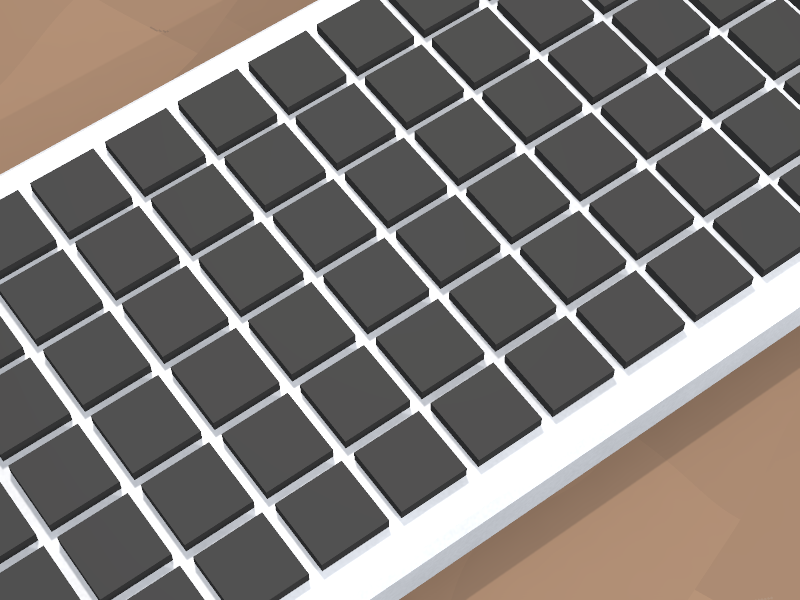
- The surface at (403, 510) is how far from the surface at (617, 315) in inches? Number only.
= 2.5
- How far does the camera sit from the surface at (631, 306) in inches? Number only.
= 15.0
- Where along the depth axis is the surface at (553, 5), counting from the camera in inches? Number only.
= 16.7
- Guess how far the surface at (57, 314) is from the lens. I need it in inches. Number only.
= 14.9
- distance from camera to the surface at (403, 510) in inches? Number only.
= 14.0
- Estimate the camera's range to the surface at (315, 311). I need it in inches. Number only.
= 14.9
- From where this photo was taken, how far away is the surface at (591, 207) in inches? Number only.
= 15.5
